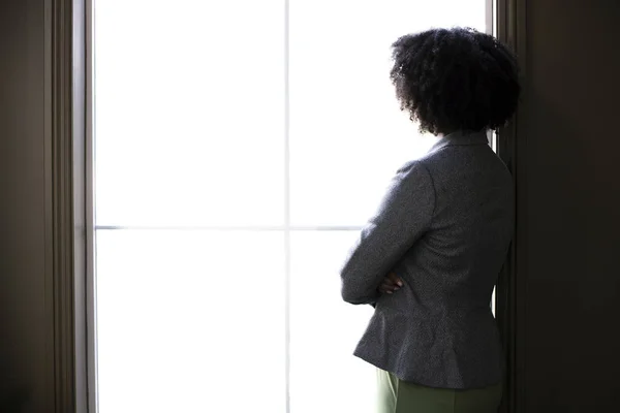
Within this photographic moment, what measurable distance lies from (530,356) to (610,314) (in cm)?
24

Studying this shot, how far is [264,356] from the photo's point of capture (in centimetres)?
171

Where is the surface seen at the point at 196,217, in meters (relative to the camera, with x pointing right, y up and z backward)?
(-0.33, -0.03, -1.70)

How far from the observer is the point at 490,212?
121cm

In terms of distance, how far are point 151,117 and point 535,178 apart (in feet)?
3.61

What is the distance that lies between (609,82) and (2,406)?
6.25 feet

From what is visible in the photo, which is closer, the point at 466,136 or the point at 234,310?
the point at 466,136

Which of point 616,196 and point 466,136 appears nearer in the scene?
point 466,136

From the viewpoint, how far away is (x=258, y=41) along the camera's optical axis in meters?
1.68

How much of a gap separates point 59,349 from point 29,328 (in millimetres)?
104

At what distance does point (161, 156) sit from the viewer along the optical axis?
170 cm

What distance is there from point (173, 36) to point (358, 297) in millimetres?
965

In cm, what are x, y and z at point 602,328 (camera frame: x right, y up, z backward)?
(79, -33, -156)

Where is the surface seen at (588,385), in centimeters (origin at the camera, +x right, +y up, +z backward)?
(76, -49, -157)

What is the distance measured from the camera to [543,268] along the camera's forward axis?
156cm

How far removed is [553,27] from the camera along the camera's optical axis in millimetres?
1537

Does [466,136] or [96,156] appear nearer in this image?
[466,136]

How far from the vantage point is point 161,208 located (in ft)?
5.59

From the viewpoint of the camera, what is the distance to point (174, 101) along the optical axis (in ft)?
5.56

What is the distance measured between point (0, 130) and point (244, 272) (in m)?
0.80

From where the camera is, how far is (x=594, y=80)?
1.54 m
